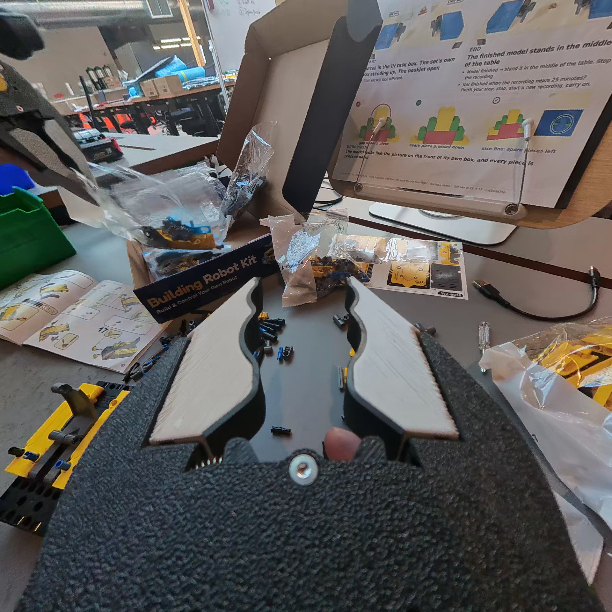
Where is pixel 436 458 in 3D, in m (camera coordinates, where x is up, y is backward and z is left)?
(-0.034, -0.058, -0.029)

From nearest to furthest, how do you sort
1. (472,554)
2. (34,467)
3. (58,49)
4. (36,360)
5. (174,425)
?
(472,554), (174,425), (34,467), (36,360), (58,49)

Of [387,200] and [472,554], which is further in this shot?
[387,200]

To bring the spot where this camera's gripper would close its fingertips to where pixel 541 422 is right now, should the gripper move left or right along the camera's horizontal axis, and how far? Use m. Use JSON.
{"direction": "right", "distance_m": 0.163}

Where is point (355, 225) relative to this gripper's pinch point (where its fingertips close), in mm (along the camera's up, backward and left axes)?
(129, -304, -89)

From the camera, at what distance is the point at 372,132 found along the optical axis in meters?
0.37

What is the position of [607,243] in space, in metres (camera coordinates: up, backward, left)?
(0.082, -0.336, -0.395)

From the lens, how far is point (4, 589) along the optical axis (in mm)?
168

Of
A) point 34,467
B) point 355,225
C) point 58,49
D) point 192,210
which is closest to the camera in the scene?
point 34,467

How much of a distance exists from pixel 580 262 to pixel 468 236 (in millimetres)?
128

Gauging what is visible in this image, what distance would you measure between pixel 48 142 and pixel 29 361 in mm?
272

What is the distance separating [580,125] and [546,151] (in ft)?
0.10

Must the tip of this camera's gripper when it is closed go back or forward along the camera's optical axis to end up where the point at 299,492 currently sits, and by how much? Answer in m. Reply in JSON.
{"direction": "back", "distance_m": 0.104}

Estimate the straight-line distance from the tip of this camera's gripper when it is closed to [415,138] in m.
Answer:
0.32

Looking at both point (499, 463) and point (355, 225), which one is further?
point (355, 225)

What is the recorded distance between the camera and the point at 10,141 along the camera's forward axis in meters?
0.28

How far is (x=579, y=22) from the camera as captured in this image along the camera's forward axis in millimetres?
245

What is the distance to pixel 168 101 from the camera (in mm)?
2725

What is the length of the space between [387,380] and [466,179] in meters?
0.34

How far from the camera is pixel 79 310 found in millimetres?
354

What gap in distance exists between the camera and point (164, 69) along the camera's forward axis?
2.72 metres

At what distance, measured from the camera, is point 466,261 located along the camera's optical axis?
346 millimetres

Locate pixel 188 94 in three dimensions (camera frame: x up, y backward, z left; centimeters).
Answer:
(212.0, -257.8, 118.2)

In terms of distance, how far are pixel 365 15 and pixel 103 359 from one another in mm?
468

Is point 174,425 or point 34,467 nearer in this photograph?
point 174,425

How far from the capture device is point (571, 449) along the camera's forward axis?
165mm

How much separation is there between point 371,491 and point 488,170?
376 mm
